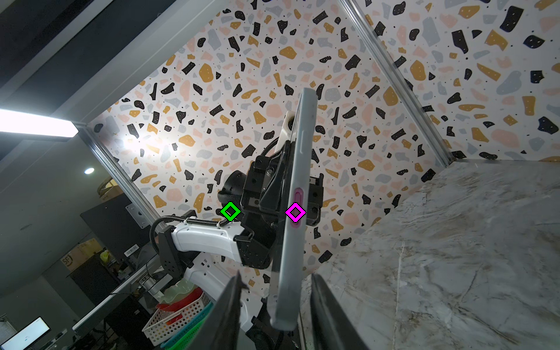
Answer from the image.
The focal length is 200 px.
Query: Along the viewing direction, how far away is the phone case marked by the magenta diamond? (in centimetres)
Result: 10.1 cm
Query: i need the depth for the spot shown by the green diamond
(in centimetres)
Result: 34.8 cm
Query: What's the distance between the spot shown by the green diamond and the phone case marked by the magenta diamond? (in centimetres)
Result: 26.7 cm
